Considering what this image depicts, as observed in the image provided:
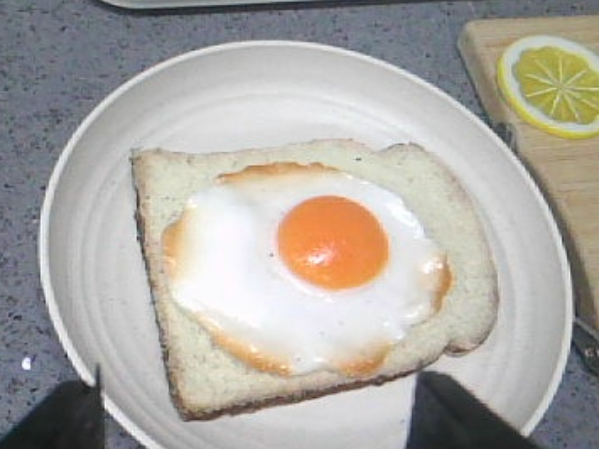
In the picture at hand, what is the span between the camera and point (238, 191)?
1.017 feet

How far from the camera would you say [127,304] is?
0.30 meters

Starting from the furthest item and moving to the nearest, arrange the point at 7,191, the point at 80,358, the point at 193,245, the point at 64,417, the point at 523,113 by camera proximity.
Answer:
1. the point at 523,113
2. the point at 7,191
3. the point at 193,245
4. the point at 80,358
5. the point at 64,417

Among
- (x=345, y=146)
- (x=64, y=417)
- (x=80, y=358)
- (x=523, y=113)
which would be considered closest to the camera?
(x=64, y=417)

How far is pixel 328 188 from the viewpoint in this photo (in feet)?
1.05

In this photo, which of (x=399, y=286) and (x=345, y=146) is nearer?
(x=399, y=286)

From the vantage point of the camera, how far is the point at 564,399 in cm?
32.4

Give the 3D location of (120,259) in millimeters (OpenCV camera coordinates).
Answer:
(-68, 13, 310)

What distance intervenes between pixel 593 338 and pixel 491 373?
46 millimetres

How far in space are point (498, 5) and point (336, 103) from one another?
130 millimetres

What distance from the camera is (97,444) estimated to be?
0.11 m

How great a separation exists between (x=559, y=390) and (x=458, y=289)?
5.7 cm

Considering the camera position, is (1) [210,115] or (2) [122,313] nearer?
(2) [122,313]

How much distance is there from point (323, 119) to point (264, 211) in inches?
2.85

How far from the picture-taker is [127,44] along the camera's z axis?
14.63 inches

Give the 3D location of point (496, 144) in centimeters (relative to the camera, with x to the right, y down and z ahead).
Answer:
(8.1, -3.3, 34.7)

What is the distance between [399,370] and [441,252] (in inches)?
1.99

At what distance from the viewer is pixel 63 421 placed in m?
0.10

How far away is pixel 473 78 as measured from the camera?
1.321ft

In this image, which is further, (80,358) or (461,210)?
(461,210)

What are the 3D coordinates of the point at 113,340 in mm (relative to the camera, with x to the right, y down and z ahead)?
(-65, 41, 287)

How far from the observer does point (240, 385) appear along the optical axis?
0.28m

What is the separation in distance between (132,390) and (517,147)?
0.649 feet
